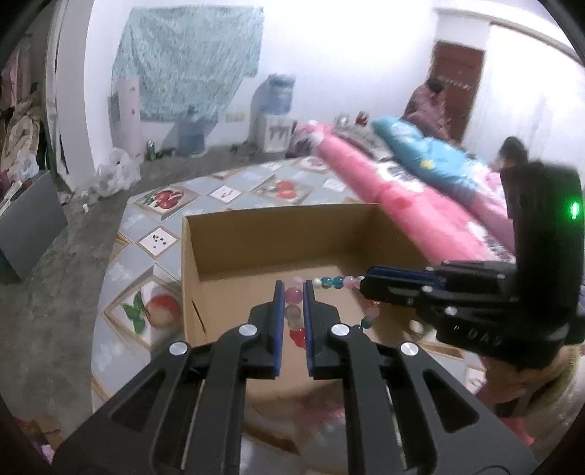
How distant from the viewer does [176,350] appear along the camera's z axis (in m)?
0.062

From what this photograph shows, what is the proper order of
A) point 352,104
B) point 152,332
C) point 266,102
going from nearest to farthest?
point 152,332
point 266,102
point 352,104

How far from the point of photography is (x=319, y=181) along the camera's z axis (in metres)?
0.620

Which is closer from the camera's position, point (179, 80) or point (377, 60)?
point (179, 80)

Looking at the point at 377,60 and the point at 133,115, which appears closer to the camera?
the point at 133,115

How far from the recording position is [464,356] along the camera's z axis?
10.16 inches

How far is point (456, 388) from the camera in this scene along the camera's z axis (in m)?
0.041

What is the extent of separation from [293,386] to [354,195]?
494 millimetres

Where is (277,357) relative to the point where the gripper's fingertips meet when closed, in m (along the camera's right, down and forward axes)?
(-0.005, 0.009, -0.061)

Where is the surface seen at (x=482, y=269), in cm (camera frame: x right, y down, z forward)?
(14.5, 2.9, 12.6)

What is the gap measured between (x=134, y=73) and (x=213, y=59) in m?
0.719

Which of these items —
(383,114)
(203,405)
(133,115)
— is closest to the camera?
(203,405)

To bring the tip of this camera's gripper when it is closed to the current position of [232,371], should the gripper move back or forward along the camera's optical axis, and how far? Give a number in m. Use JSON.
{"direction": "back", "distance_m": 0.074}

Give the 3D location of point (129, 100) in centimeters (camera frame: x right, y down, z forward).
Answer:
(-131.9, -105.8, 119.7)

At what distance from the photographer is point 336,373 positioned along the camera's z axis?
0.213 feet

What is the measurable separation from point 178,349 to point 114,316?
29.0 centimetres

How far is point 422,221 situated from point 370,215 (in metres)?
0.228

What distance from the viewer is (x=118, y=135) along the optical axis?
1345 millimetres

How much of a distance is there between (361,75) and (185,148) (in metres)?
2.018

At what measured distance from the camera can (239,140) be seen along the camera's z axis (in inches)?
82.41

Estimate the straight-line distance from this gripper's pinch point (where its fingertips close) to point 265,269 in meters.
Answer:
0.233

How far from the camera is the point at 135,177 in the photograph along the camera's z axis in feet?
4.421

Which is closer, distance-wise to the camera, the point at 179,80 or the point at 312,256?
the point at 312,256

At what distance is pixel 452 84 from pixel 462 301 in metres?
3.237

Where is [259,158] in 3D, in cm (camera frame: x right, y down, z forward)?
(-31.2, -66.8, 192.7)

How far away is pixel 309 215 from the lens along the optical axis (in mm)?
327

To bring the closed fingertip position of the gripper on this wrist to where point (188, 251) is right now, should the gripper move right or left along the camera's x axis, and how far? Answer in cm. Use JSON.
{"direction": "left", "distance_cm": 12.3}
